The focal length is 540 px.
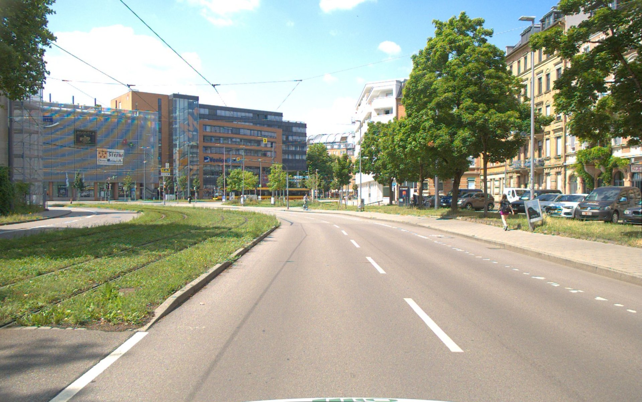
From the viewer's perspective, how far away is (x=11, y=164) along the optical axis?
37.0m

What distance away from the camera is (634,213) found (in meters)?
21.7

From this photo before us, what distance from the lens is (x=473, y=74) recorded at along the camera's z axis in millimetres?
31247

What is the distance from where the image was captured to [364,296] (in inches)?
331

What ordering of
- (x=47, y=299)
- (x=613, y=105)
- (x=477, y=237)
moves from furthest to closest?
(x=477, y=237)
(x=613, y=105)
(x=47, y=299)

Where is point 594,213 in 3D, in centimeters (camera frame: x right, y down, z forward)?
(1281, 73, 2575)

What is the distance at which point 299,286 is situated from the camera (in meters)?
9.05

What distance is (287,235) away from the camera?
2029cm

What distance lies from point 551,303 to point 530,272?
368 cm

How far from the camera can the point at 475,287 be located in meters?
9.42

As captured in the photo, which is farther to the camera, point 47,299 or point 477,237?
point 477,237

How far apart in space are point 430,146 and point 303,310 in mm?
29524

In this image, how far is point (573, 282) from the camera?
10.4 metres

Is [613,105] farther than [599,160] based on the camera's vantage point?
No

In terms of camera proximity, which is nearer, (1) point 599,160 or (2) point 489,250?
(2) point 489,250

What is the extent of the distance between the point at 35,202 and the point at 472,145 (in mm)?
33434

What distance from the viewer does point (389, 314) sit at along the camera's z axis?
706 cm

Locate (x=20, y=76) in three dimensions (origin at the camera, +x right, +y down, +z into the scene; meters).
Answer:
(-12.63, -4.79, 22.34)

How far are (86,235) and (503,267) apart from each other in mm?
13192

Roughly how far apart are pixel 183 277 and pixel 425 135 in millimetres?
26809

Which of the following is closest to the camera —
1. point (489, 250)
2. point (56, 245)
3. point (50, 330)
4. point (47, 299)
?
point (50, 330)

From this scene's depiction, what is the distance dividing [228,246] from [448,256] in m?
5.79

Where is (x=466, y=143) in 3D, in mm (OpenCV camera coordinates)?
(7783, -2862, 29882)
